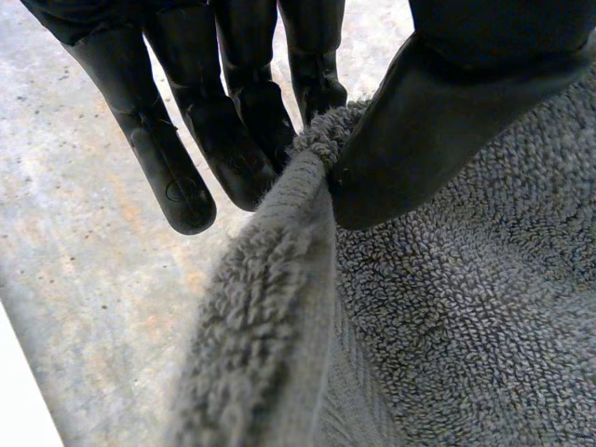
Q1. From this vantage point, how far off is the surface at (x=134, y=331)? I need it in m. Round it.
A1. 0.57

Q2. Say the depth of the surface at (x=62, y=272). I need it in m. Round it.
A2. 0.57

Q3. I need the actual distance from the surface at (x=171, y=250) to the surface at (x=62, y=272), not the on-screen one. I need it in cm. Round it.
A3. 17

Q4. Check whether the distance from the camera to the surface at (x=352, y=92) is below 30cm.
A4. nope

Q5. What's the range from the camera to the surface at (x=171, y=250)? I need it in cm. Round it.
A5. 60

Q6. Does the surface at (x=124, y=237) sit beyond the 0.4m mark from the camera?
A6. yep

